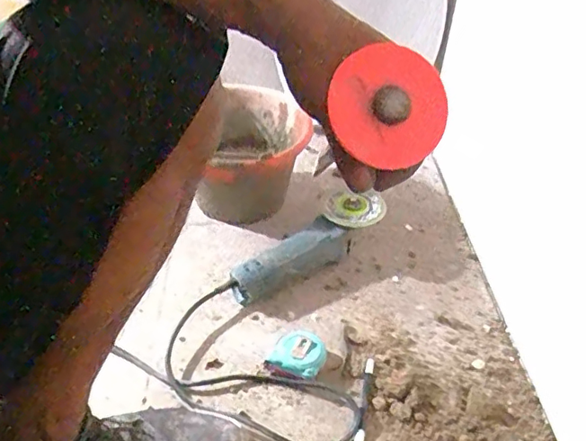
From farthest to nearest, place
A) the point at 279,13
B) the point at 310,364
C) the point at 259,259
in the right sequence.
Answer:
the point at 259,259
the point at 310,364
the point at 279,13

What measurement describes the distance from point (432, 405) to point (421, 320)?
146 millimetres

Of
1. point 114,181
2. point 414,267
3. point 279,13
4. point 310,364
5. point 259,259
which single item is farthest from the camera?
point 414,267

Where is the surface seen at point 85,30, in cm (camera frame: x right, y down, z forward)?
(-14.3, -13.1, 39.7)

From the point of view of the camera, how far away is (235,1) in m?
0.385

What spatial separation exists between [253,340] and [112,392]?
7.49 inches

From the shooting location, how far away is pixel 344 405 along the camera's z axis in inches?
26.54

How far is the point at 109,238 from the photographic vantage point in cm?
43.7

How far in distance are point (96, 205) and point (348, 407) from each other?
1.335 feet

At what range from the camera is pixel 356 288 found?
0.844 metres

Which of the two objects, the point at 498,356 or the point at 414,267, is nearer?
the point at 498,356

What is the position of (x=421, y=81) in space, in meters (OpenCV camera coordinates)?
(0.081, -0.086, 0.347)

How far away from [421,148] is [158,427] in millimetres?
440

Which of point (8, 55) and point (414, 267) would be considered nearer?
point (8, 55)

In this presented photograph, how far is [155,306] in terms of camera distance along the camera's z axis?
0.801 m

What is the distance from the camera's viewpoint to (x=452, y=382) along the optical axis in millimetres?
707

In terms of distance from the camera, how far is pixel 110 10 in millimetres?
396

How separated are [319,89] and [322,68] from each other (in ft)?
0.041

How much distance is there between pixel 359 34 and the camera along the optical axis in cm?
35.3

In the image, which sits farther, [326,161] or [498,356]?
[498,356]

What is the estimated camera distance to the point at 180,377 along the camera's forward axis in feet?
2.303

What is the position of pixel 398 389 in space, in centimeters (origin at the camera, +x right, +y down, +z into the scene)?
(13.3, 21.2, 67.8)

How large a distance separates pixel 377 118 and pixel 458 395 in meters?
0.472
